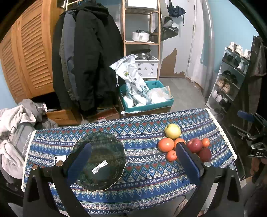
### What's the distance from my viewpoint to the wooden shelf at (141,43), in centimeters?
Roughly 67.4 cm.

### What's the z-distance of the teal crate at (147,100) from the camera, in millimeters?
Somewhere near 698 mm.

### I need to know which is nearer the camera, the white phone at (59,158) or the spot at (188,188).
The spot at (188,188) is nearer the lens.

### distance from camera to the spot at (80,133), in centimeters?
44.9 cm, roughly.

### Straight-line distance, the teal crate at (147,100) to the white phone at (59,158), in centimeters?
Approximately 63.2 cm.

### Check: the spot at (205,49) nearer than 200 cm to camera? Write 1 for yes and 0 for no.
1

